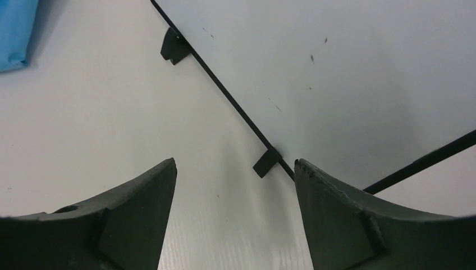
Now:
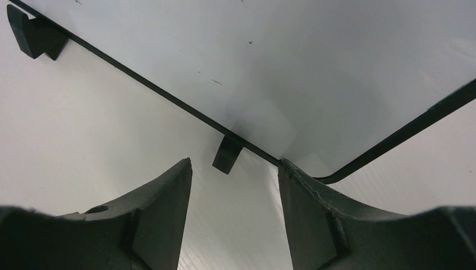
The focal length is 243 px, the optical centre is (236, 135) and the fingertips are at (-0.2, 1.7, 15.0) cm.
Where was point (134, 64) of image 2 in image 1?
[230, 80]
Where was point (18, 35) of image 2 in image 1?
[165, 45]
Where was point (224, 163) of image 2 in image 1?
[261, 169]
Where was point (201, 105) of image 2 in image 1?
[260, 121]
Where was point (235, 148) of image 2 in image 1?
[273, 159]
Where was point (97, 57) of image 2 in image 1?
[203, 69]
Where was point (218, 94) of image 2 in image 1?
[277, 117]
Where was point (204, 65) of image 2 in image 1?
[273, 95]
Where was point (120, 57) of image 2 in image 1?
[220, 75]
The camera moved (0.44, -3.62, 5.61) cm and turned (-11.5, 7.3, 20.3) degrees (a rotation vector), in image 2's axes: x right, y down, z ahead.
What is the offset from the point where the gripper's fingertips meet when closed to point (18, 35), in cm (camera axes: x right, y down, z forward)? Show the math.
Same point in image 1: (165, 45)
Lens distortion: small
Without the rotation = (165, 45) rotated by (11.5, -7.3, -20.3) degrees = (81, 20)
Disparity in x = 81 - 18 = 63 px
Pixels from centre = 81 - 236 = -155 px
Depth = (focal length * move right - pixels from centre * move ahead) / disparity = (243 * 0.44 - (-155) * 5.61) / 63 = (106.92 - (-869.55)) / 63 = 976.47 / 63 = 15.5 cm
Right of the camera ~ -14.0 cm
Down from the camera ~ -6.5 cm
From the fingertips = (right, down, depth) - fingertips = (-14.0, -6.5, 15.5) - (-0.2, 1.7, 15.0) = (-13.8, -8.2, 0.5) cm
Between the fingers? no
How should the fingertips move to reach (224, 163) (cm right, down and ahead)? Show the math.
Same point in image 1: (261, 169)
Lens distortion: small
Without the rotation = (261, 169) rotated by (11.5, -7.3, -20.3) degrees = (232, 116)
Disparity in y = 116 - 163 = -47 px
Pixels from centre = 116 - 135 = -19 px
Depth = (focal length * move down - pixels from centre * move ahead) / disparity = (243 * (-3.62) - (-19) * 5.61) / (-47) = (-879.66 - (-106.59)) / (-47) = -773.07 / (-47) = 16.4 cm
Right of the camera = (x - centre x) * depth / focal length = (224 - 236) * 16.4 / 243 = -0.8 cm
Down from the camera = (y - centre y) * depth / focal length = (163 - 135) * 16.4 / 243 = 1.9 cm
From the fingertips = (right, down, depth) - fingertips = (-0.8, 1.9, 16.4) - (-0.2, 1.7, 15.0) = (-0.6, 0.2, 1.4) cm
Between the fingers? maybe
